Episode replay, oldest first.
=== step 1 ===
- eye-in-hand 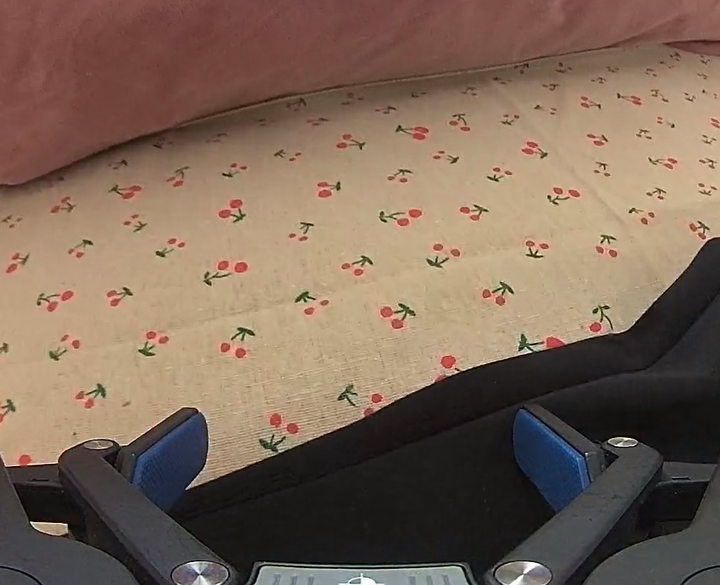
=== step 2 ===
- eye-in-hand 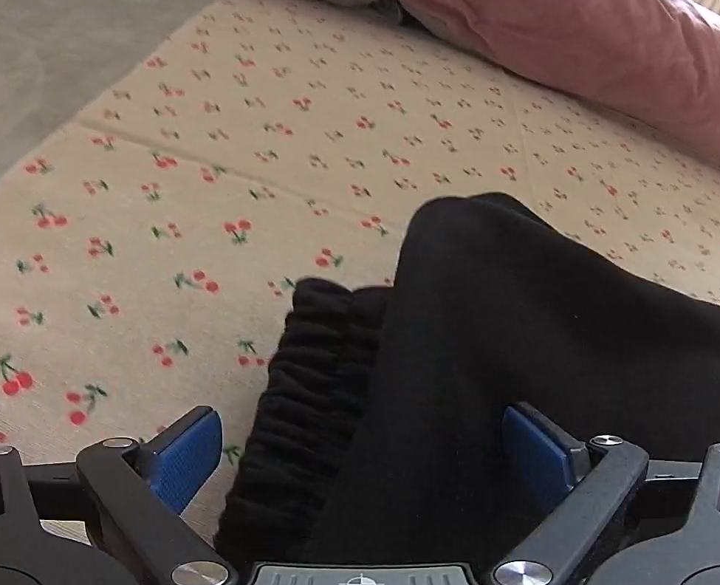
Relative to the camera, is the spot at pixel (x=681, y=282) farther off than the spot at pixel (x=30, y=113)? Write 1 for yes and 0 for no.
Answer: 1
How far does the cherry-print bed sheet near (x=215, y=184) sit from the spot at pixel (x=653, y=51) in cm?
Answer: About 50.5 cm, straight-line.
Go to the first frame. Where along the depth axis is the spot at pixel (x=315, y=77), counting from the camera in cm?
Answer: Around 28.4 cm.
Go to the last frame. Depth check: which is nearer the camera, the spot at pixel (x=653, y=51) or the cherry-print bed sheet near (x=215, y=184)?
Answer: That would be the cherry-print bed sheet near (x=215, y=184).
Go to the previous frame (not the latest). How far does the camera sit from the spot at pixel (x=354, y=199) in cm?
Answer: The depth is 25.1 cm.
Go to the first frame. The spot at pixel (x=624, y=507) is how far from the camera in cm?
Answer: Depth: 7.5 cm.
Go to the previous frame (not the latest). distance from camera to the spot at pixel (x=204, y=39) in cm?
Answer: About 24.2 cm.
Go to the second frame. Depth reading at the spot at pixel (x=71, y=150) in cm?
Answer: Estimated at 26.6 cm.
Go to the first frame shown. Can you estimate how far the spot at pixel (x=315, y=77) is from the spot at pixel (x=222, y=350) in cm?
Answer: Approximately 16.6 cm.
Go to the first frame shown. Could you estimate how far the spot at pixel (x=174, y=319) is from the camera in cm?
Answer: That's 20.5 cm.
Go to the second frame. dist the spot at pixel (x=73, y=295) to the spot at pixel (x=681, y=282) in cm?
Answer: Close to 39.5 cm.
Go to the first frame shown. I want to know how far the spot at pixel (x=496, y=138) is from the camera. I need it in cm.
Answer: Roughly 28.4 cm.
